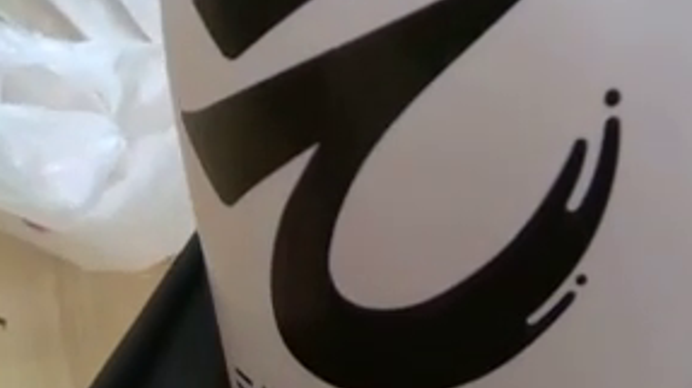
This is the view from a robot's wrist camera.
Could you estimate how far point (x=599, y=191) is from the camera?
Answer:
It's roughly 62 millimeters from the lens.
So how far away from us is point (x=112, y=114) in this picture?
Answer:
Estimated at 331 millimeters.
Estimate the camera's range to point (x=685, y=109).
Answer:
Close to 60 millimeters.
